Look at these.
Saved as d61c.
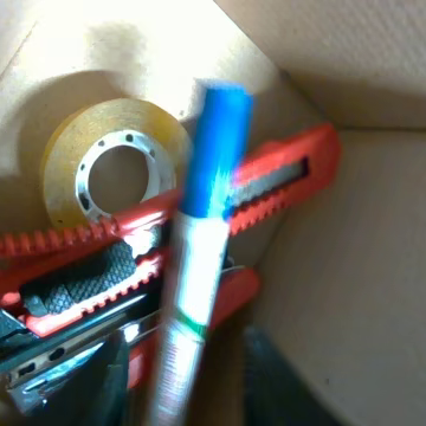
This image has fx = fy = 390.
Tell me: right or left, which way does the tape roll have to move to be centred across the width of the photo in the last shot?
Right

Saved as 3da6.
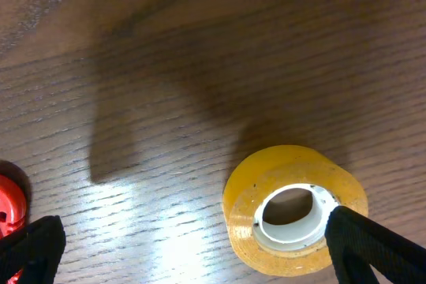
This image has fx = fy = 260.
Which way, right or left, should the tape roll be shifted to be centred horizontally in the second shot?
Left

